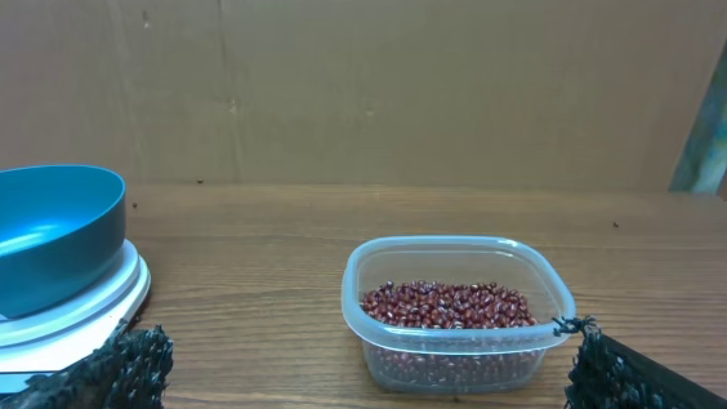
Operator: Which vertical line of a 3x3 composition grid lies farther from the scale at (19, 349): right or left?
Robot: right
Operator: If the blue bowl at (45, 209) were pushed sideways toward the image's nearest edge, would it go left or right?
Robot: left
